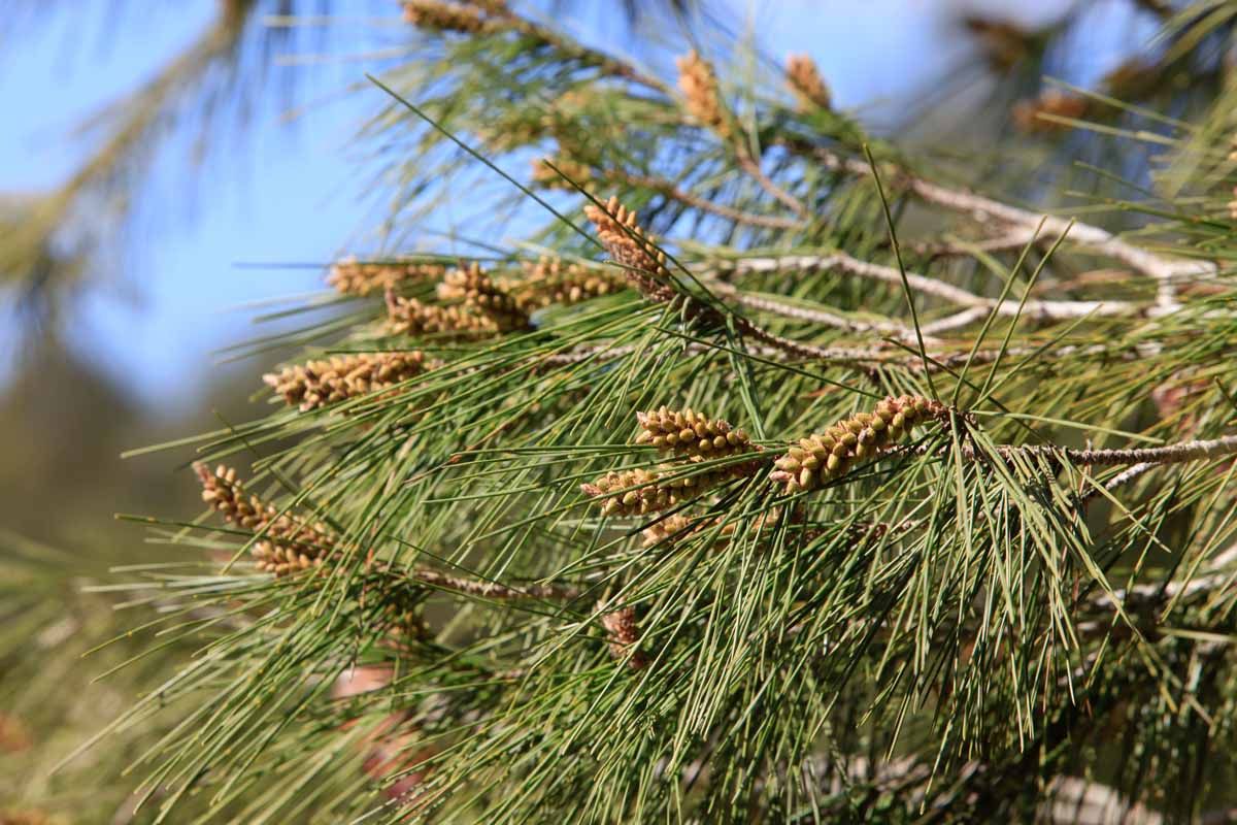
The span of the immature pine cone seen at (851, 441) along its longest direction is 5 cm.
